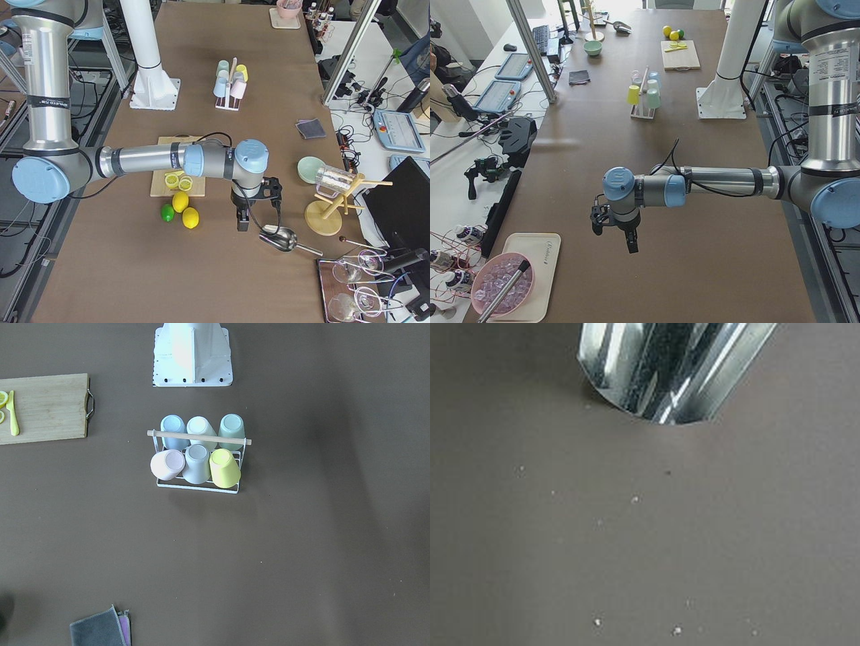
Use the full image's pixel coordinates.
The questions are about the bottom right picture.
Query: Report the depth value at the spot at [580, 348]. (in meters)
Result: 0.344 m.
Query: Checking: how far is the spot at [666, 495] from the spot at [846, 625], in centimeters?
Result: 11.1 cm.
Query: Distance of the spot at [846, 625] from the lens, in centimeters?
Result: 37.7 cm.
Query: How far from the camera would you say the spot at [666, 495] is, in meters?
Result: 0.372 m.
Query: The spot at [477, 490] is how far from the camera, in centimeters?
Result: 37.1 cm.
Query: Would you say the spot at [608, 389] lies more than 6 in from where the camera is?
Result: Yep.
